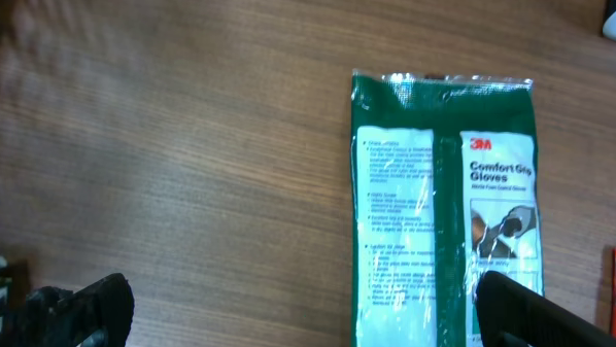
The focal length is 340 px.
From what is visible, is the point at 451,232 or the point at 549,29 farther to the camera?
the point at 549,29

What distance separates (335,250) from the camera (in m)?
0.230

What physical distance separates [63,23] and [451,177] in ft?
0.979

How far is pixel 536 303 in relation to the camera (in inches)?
2.98

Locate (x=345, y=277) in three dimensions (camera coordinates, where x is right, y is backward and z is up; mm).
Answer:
(25, -228, -71)

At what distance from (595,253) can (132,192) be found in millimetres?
331

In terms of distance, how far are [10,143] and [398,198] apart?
0.268m

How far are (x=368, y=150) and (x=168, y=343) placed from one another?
0.185 meters

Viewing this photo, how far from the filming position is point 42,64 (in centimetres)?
23.5

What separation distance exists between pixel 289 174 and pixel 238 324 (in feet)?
0.349

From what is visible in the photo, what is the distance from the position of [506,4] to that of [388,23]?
0.096 metres

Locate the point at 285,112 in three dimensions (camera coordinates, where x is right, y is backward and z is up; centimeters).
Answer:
(-1.6, -24.0, 4.4)

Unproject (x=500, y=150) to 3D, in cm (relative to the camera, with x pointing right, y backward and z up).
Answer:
(13.6, -23.7, 1.6)

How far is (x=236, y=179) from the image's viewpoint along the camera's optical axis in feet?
0.762

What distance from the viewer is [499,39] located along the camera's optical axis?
256 millimetres

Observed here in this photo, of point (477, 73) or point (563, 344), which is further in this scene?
point (477, 73)

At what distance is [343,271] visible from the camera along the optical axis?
0.750ft

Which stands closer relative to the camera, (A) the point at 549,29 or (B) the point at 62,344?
(B) the point at 62,344

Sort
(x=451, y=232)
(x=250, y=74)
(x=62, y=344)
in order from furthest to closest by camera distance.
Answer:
(x=250, y=74), (x=451, y=232), (x=62, y=344)

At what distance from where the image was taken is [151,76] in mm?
238

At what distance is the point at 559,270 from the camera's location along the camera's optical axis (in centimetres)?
23.6

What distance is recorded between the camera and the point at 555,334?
6.7 cm

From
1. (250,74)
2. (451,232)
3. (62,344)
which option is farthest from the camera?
(250,74)
